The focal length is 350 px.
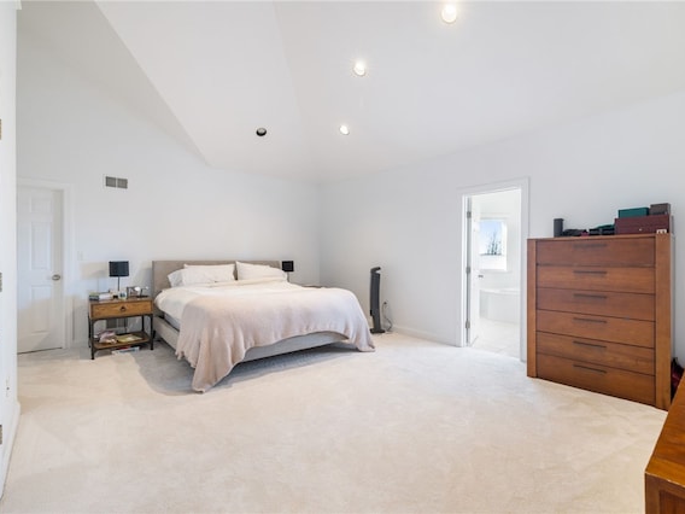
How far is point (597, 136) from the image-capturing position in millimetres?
3093

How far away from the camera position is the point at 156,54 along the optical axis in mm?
3741

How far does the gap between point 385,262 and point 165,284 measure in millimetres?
3139

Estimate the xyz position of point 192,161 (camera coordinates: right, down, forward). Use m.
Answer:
(-2.23, -1.43, 5.35)

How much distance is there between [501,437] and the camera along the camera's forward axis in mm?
2144

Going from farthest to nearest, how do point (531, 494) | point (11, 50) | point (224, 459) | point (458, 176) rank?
point (458, 176) > point (11, 50) > point (224, 459) > point (531, 494)

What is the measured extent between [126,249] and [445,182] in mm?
4305

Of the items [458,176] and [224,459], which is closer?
[224,459]

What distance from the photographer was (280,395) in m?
2.90

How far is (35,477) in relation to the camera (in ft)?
6.18

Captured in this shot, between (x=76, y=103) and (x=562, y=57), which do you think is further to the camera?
(x=76, y=103)

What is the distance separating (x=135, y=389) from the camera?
3.06 m

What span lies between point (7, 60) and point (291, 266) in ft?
13.7

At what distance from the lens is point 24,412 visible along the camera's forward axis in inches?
103

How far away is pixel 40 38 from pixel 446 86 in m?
4.65

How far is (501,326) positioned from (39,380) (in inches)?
228

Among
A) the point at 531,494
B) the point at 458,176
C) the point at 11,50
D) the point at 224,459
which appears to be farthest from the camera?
the point at 458,176

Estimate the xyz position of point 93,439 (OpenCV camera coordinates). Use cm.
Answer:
(-153, 113, 224)

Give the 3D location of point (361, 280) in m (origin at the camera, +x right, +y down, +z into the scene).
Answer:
(0.32, 0.39, 5.81)

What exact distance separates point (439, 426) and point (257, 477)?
3.88ft

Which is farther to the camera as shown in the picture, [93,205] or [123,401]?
[93,205]

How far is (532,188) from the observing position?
356 centimetres

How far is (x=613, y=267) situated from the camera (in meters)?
2.66
